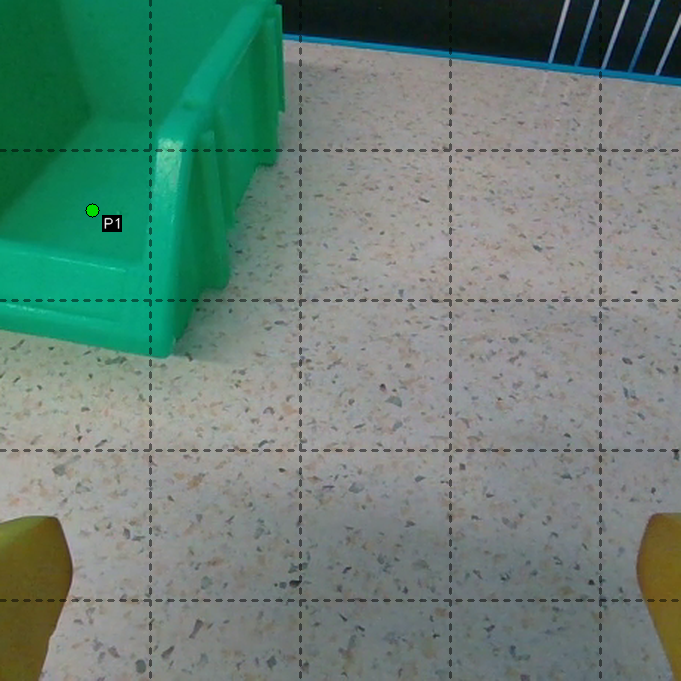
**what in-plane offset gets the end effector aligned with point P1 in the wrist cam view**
left: 116 millimeters and up: 7 millimeters

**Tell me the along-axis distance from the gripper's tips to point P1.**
189 millimeters

